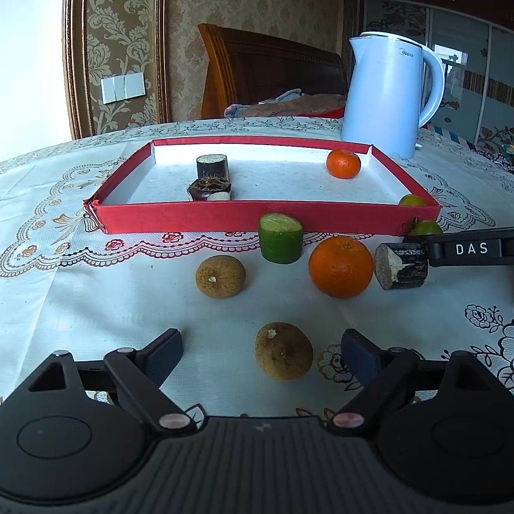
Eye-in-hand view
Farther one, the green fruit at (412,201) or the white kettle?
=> the white kettle
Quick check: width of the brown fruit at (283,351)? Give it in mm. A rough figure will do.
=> roughly 29 millimeters
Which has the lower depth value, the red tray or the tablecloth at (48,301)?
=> the tablecloth
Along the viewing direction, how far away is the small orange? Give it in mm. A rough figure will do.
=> roughly 338 millimeters
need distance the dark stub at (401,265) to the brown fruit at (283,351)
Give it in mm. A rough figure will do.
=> roughly 104 millimeters
